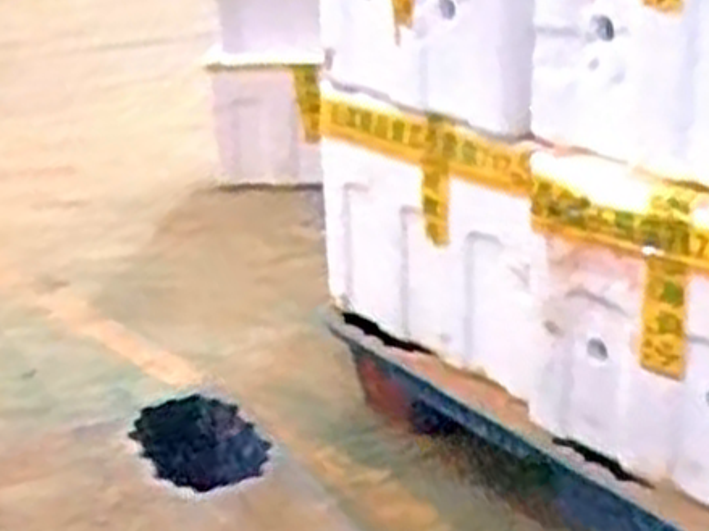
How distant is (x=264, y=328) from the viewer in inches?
81.76

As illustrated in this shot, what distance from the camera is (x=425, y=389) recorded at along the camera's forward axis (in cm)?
170.4

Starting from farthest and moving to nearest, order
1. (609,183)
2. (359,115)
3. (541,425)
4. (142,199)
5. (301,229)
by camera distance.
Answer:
(142,199) → (301,229) → (359,115) → (541,425) → (609,183)

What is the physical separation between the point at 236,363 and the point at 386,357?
1.166 ft

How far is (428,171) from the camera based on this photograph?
160.2 centimetres

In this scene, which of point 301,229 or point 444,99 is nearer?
point 444,99

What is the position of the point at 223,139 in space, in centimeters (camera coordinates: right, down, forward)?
(-28.5, -27.4, 281.0)

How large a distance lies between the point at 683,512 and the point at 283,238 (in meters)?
1.291

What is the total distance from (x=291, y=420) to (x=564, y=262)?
0.669 meters

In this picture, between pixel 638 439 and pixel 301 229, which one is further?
pixel 301 229

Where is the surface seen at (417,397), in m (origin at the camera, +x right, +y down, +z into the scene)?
(0.087, 0.184, 1.722)

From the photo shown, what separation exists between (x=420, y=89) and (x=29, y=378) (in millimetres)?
794

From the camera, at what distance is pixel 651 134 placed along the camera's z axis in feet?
4.281

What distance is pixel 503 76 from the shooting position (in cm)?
156.5

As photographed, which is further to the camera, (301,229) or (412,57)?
(301,229)

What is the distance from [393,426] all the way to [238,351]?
369 mm

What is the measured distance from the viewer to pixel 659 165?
130.3cm

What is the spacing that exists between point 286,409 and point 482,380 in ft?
1.407

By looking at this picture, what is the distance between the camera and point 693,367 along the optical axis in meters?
1.290

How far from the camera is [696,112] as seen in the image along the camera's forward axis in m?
1.255

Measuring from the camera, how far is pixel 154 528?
4.358ft

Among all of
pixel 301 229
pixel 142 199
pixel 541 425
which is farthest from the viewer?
pixel 142 199

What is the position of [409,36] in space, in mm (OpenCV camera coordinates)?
(71, -288, 1603)
